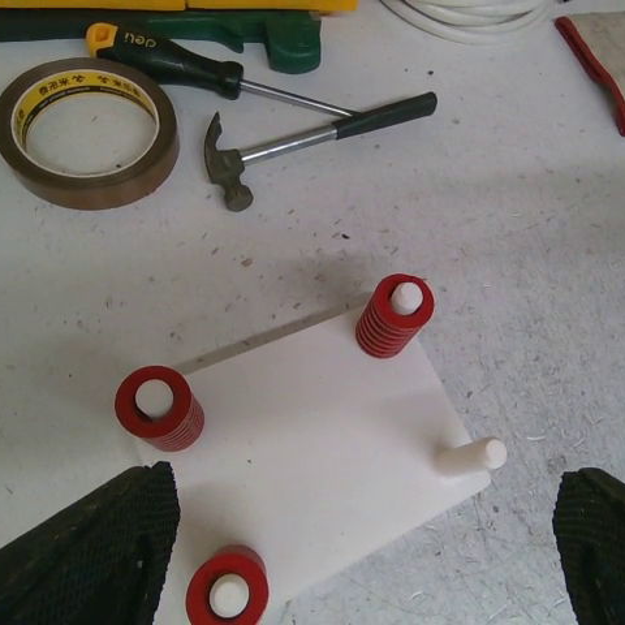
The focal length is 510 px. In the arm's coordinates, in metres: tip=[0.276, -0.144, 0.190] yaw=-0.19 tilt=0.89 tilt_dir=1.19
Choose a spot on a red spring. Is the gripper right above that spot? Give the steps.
Red spring: pixel (176, 430)
Spot straight below the gripper: (300, 526)
Error right in the picture ~ -0.057 m
Error up in the picture ~ 0.035 m
Picture right, in the arm's axes = (cos(yaw), sin(yaw)) = (cos(-0.19), sin(-0.19)) = (0.982, -0.189)
Picture up, in the arm's axes = (-sin(yaw), cos(yaw)) = (0.189, 0.982)
Move = error right * picture right + error up * picture up = -0.057 * (0.982, -0.189) + 0.035 * (0.189, 0.982) = (-0.049, 0.045) m
Goal = tip + move = (0.276, -0.144) + (-0.049, 0.045) = (0.227, -0.099) m
Distance to move = sqrt((-0.049)**2 + 0.045**2) = 0.067 m
Lined up (within 0.02 m)? 0.067 >= 0.02, so no
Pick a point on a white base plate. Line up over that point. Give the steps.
White base plate: pixel (306, 469)
Spot straight below the gripper: (300, 526)
Error right in the picture ~ 0.001 m
Error up in the picture ~ 0.028 m
Picture right, in the arm's axes = (cos(yaw), sin(yaw)) = (cos(-0.19), sin(-0.19)) = (0.982, -0.189)
Picture up, in the arm's axes = (-sin(yaw), cos(yaw)) = (0.189, 0.982)
Move = error right * picture right + error up * picture up = 0.001 * (0.982, -0.189) + 0.028 * (0.189, 0.982) = (0.006, 0.027) m
Goal = tip + move = (0.276, -0.144) + (0.006, 0.027) = (0.282, -0.117) m
Distance to move = sqrt(0.006**2 + 0.027**2) = 0.028 m
Lined up to begin with (within 0.02 m)? 0.028 >= 0.02, so no
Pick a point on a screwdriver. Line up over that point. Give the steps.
Screwdriver: pixel (162, 59)
Spot straight below the gripper: (300, 526)
Error right in the picture ~ -0.104 m
Error up in the picture ~ 0.274 m
Picture right, in the arm's axes = (cos(yaw), sin(yaw)) = (cos(-0.19), sin(-0.19)) = (0.982, -0.189)
Picture up, in the arm's axes = (-sin(yaw), cos(yaw)) = (0.189, 0.982)
Move = error right * picture right + error up * picture up = -0.104 * (0.982, -0.189) + 0.274 * (0.189, 0.982) = (-0.050, 0.289) m
Goal = tip + move = (0.276, -0.144) + (-0.050, 0.289) = (0.226, 0.145) m
Distance to move = sqrt((-0.050)**2 + 0.289**2) = 0.293 m
Lined up to begin with (within 0.02 m)? 0.293 >= 0.02, so no
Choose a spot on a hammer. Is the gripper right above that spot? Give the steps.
Hammer: pixel (225, 163)
Spot straight below the gripper: (300, 526)
Error right in the picture ~ -0.057 m
Error up in the picture ~ 0.206 m
Picture right, in the arm's axes = (cos(yaw), sin(yaw)) = (cos(-0.19), sin(-0.19)) = (0.982, -0.189)
Picture up, in the arm's axes = (-sin(yaw), cos(yaw)) = (0.189, 0.982)
Move = error right * picture right + error up * picture up = -0.057 * (0.982, -0.189) + 0.206 * (0.189, 0.982) = (-0.017, 0.213) m
Goal = tip + move = (0.276, -0.144) + (-0.017, 0.213) = (0.259, 0.069) m
Distance to move = sqrt((-0.017)**2 + 0.213**2) = 0.214 m
Lined up (within 0.02 m)? 0.214 >= 0.02, so no
